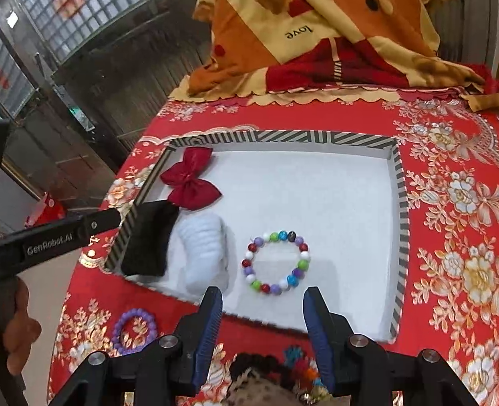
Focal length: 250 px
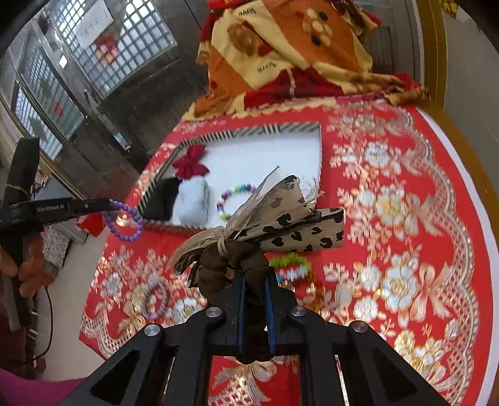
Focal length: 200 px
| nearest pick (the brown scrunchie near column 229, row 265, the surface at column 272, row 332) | the surface at column 272, row 332 |
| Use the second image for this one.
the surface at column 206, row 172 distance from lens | 0.386 metres |
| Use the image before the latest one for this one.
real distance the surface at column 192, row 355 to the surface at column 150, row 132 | 0.498 metres |
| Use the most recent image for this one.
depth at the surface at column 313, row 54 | 0.436 metres |
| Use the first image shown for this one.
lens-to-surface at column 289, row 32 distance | 0.433 metres |
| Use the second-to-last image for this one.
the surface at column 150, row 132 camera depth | 0.482 metres |
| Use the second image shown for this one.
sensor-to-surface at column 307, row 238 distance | 0.121 metres |
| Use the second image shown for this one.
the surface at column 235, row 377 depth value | 0.158 metres |
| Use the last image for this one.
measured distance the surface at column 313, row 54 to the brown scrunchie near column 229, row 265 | 0.599 metres |
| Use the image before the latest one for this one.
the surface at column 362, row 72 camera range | 0.386 metres |
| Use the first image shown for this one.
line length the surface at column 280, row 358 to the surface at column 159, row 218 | 0.215 metres |
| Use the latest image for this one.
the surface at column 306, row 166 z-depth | 0.313 metres |
